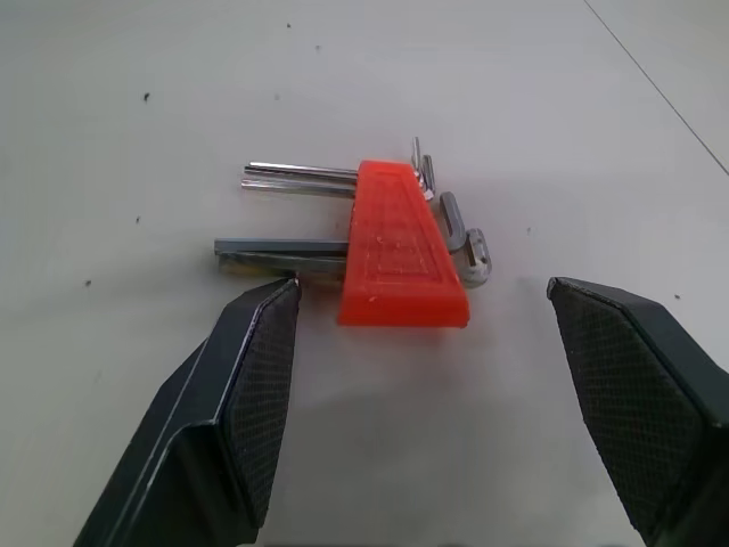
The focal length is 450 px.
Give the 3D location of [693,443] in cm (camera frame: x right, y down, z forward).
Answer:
(4.3, 2.2, 5.7)

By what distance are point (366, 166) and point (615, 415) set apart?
0.286ft

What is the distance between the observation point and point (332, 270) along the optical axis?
0.374 ft

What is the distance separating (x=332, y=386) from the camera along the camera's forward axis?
0.332 ft

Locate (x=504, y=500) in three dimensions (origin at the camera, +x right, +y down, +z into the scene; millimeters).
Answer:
(30, 46, 92)

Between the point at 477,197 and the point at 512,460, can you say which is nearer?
the point at 512,460

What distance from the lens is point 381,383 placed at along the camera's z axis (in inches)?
4.12

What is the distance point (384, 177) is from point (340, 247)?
2.6 cm

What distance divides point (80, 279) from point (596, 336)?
0.111 m

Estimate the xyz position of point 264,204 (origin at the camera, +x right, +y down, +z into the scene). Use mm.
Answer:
(-26, -19, 125)

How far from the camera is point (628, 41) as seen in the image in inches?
8.68

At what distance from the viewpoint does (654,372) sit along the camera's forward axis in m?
0.064

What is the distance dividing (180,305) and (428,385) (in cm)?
6.1

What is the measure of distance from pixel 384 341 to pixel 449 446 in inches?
1.11

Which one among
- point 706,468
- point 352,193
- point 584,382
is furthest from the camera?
point 352,193

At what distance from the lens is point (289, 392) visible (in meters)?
0.098

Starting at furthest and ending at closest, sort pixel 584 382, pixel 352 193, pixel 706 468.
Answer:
1. pixel 352 193
2. pixel 584 382
3. pixel 706 468

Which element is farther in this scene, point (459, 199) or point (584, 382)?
point (459, 199)

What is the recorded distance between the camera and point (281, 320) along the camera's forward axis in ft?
0.299

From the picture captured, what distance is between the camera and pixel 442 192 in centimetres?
13.9

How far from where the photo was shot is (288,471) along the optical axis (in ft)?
0.286

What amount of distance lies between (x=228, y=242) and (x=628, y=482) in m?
0.097

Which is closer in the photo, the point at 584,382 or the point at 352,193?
the point at 584,382
